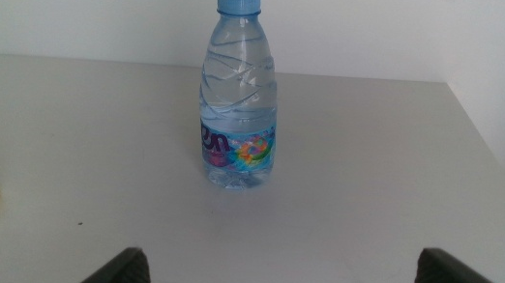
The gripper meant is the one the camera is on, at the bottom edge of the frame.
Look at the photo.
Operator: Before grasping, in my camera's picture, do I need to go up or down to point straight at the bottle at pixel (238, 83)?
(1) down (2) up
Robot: 2
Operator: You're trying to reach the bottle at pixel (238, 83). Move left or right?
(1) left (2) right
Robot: 1
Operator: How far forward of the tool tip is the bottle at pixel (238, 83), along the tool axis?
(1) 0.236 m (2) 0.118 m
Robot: 1
